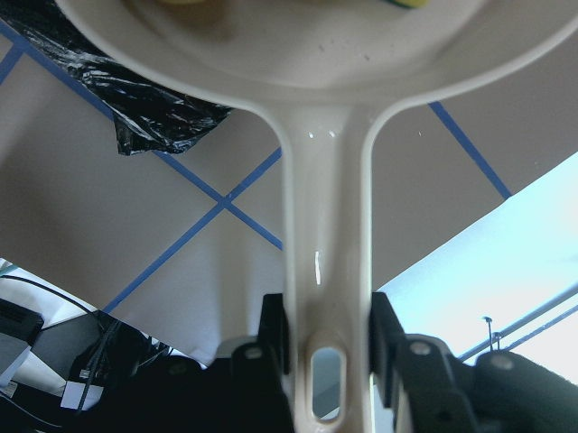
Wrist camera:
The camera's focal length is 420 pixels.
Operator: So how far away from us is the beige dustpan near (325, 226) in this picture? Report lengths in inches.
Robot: About 5.8 in.
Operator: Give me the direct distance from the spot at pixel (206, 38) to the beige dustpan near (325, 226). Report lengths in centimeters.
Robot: Estimated: 10.8 cm.
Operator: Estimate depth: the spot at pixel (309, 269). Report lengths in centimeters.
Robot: Maybe 14.8 cm.
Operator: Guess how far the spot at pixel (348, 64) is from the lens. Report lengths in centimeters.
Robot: The depth is 19.2 cm.
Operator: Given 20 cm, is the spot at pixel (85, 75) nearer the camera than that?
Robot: no
